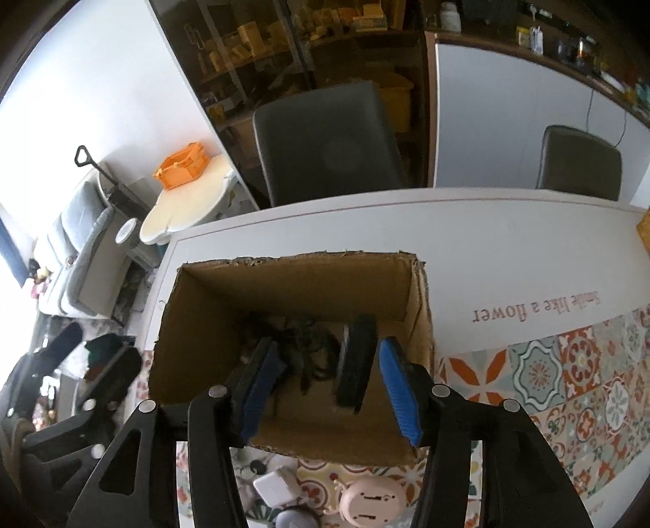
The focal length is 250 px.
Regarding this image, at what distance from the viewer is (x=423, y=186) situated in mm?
1081

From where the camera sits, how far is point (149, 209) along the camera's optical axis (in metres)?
1.439

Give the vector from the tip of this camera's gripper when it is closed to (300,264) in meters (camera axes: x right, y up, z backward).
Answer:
(-0.024, 0.049, -0.070)

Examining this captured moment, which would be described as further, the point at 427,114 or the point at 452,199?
the point at 427,114

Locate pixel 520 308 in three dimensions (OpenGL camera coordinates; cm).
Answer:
(26.7, -3.9, -27.4)

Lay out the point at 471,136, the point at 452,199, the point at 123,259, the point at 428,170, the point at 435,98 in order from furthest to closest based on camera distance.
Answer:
1. the point at 123,259
2. the point at 428,170
3. the point at 471,136
4. the point at 435,98
5. the point at 452,199

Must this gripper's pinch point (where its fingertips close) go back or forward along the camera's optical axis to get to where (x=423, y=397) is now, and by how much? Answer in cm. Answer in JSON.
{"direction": "back", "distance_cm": 5.5}

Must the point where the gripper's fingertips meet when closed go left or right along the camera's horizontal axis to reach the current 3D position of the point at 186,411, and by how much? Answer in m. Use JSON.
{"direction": "left", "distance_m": 0.050}

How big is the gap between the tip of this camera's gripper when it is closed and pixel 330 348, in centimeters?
17.1

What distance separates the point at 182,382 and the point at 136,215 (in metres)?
1.737

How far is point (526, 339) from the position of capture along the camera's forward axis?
0.251 m

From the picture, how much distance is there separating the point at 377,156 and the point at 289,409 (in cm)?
65.3

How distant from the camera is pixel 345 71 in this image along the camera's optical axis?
707mm

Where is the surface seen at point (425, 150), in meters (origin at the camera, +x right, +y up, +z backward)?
(0.416, 0.555, -0.916)

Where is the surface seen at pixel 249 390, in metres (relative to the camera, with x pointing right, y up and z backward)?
(-0.028, -0.039, -0.079)

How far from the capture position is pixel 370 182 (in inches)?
27.18

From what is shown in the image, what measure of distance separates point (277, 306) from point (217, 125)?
0.915m

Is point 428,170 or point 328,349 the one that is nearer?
point 328,349

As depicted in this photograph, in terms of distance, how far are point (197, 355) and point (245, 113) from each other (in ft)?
3.234

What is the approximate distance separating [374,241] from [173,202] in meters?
1.192

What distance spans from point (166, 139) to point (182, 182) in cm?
34.6

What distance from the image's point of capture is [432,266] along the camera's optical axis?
1.108 feet

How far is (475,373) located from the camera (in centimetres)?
25.2

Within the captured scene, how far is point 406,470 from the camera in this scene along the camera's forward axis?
21.5 centimetres

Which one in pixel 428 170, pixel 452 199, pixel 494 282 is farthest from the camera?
pixel 428 170

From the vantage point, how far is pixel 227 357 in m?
0.296

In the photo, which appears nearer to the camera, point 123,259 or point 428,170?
point 428,170
